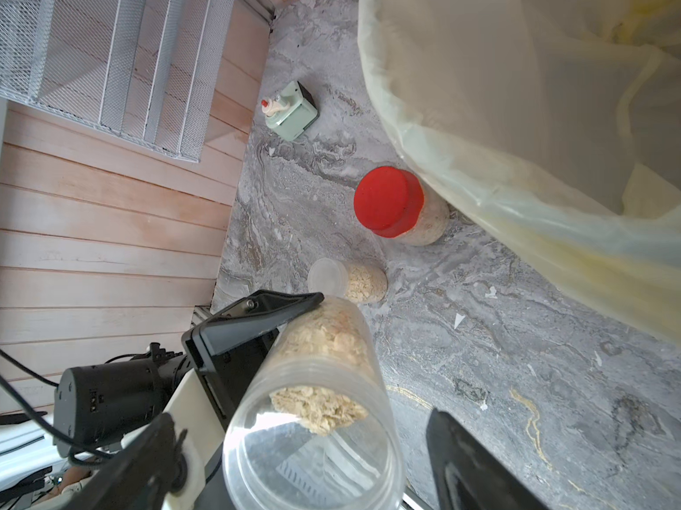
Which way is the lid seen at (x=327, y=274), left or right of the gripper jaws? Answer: right
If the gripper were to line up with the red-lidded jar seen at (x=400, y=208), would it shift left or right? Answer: right
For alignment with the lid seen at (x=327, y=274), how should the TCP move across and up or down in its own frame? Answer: right by 0.9 inches, down by 3.6 inches
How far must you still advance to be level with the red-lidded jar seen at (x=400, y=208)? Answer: 9.0 inches
